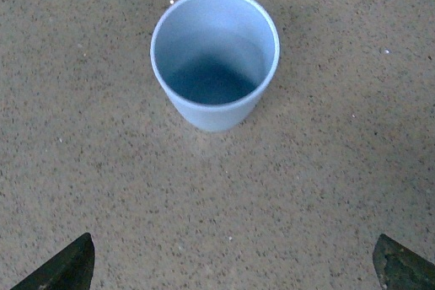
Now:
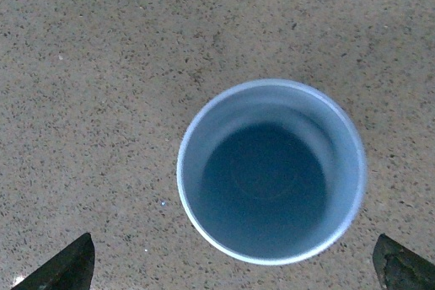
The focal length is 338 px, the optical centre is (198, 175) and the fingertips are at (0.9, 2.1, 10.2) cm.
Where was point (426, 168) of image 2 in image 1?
[336, 104]
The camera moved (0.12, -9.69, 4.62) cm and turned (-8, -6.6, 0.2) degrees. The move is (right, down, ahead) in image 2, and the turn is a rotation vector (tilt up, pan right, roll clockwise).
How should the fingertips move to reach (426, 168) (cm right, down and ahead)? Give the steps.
Same point in image 1: (336, 104)
Lens distortion: small
Corrected for the turn = (336, 104) rotated by (8, 6.6, -0.2) degrees = (391, 46)
Shift in y = 46 - 168 = -122 px
Pixels from centre = 46 - 175 = -129 px
Depth = (focal length * move down - pixels from centre * move ahead) / shift = (338 * (-9.69) - (-129) * 4.62) / (-122) = (-3275.22 - (-595.98)) / (-122) = -2679.24 / (-122) = 22.0 cm
Right of the camera ~ 15.1 cm
Down from the camera ~ -0.5 cm
Offset = (right, down, depth) - fingertips = (15.1, -0.5, 22.0) - (0.9, 2.1, 10.2) = (14.2, -2.6, 11.8) cm
Between the fingers? no
